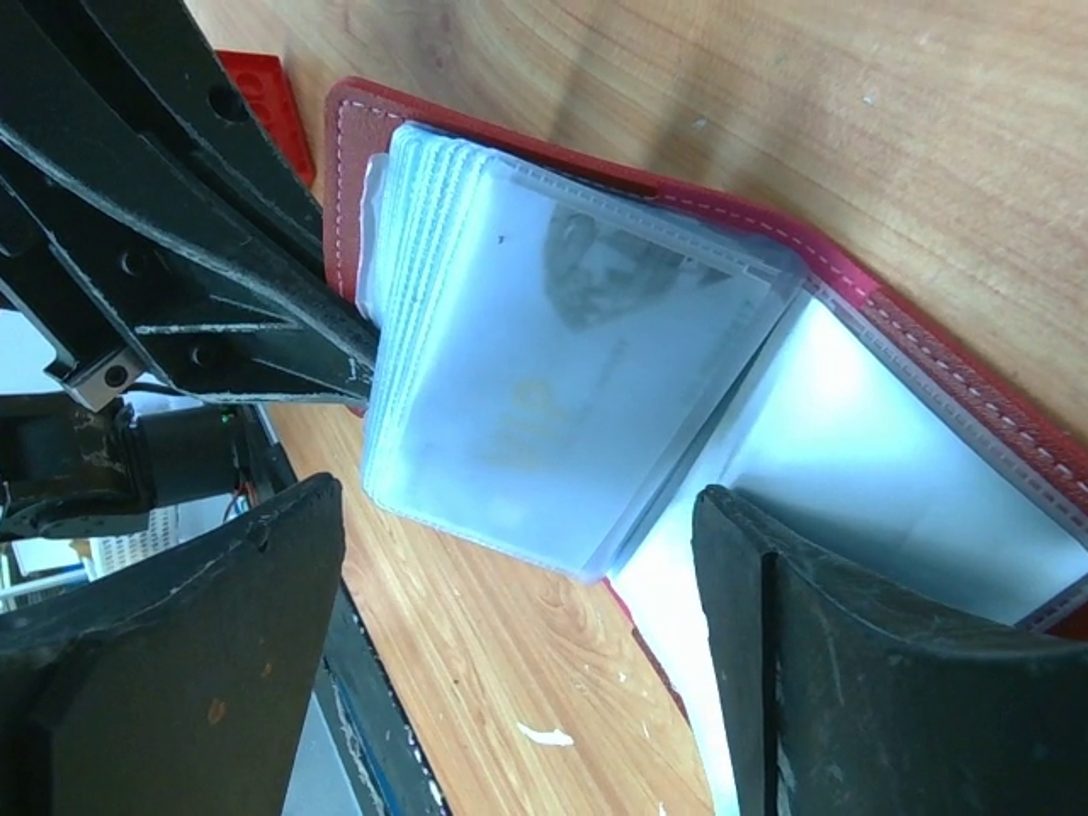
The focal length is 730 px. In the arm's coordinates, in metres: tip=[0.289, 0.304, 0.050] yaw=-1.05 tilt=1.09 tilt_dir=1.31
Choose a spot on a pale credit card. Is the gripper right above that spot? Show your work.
Pale credit card: pixel (565, 364)
Where the gripper would land: (517, 491)
Offset right in the picture ≈ 0.016 m
Offset up in the picture ≈ 0.028 m
Picture right, in the arm's axes = (cos(yaw), sin(yaw)) = (cos(-1.05), sin(-1.05)) = (0.498, -0.867)
Picture up, in the arm's axes = (-sin(yaw), cos(yaw)) = (0.867, 0.498)
Move = offset right · picture right + offset up · picture up = 0.016 · (0.498, -0.867) + 0.028 · (0.867, 0.498) = (0.032, 0.000) m
Target = tip + move = (0.289, 0.304) + (0.032, 0.000) = (0.321, 0.304) m
Length of the move = √(0.032² + 0.000²) = 0.032 m
Lined up (within 0.02 m)? 0.032 ≥ 0.02, so no
